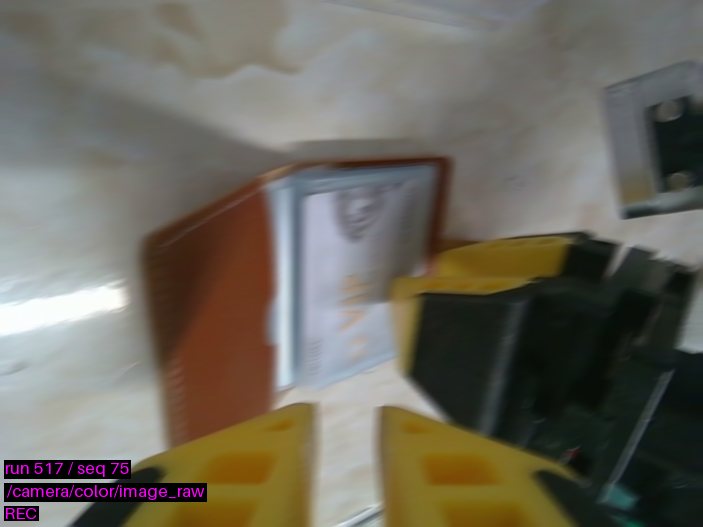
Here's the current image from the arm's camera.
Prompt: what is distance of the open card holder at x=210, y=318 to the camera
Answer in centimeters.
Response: 16.1 cm.

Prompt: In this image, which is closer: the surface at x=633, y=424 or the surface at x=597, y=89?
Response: The surface at x=633, y=424.

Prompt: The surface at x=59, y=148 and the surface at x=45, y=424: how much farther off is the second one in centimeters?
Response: 3.0 cm.

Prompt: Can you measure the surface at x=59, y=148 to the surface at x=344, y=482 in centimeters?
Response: 23.2 cm.

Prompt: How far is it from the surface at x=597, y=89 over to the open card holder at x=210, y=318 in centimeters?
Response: 23.2 cm.

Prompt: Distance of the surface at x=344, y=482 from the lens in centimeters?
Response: 26.3 cm.

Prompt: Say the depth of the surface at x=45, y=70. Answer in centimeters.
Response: 11.3 cm.

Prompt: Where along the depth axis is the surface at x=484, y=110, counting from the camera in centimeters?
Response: 19.7 cm.

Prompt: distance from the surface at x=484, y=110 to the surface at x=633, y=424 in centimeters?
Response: 14.2 cm.

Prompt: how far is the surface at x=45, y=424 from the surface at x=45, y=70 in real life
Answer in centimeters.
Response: 11.7 cm.

